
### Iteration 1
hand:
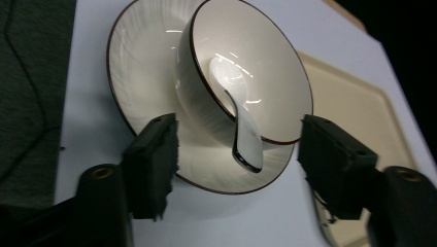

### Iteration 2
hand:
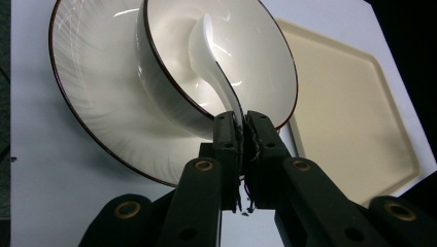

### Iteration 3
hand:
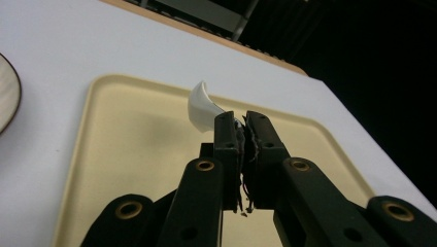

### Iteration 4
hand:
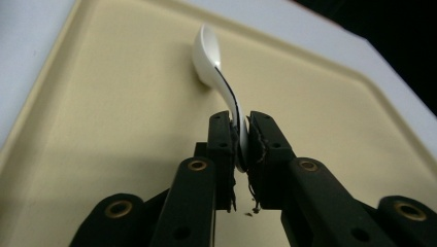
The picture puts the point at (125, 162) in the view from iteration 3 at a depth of 19.3 centimetres.
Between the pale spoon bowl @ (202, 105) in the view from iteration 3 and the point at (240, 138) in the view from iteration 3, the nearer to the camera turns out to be the point at (240, 138) in the view from iteration 3.
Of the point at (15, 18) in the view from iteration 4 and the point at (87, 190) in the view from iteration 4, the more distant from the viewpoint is the point at (15, 18) in the view from iteration 4.
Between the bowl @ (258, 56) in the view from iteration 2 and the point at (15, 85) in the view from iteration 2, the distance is 16.0 centimetres.
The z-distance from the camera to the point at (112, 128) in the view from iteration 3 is 21.2 centimetres.
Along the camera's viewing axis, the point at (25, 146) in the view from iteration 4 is 9.4 centimetres out.
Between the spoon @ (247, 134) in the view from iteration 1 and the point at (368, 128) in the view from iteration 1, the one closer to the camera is the spoon @ (247, 134) in the view from iteration 1.
